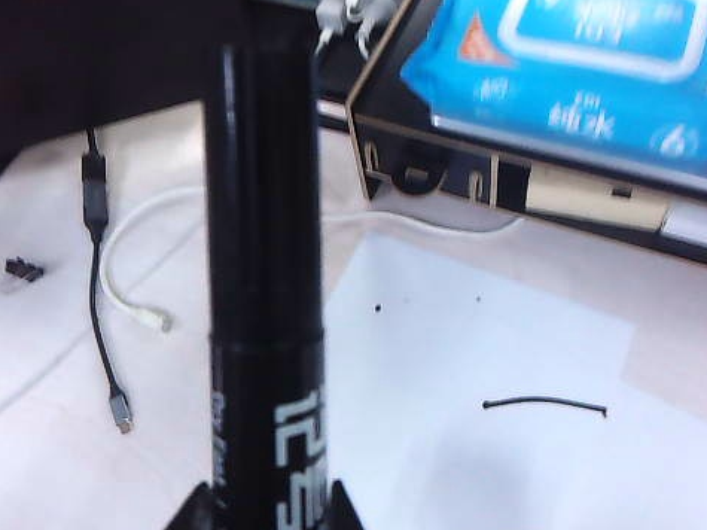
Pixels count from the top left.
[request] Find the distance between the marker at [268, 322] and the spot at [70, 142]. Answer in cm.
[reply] ~63.7cm
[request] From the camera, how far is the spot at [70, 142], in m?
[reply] ~0.649m
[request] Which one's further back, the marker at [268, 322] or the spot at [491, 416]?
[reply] The spot at [491, 416]
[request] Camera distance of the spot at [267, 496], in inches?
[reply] ~3.5in
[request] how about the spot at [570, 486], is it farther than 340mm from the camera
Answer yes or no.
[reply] Yes
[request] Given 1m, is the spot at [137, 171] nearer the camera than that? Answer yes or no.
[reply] Yes
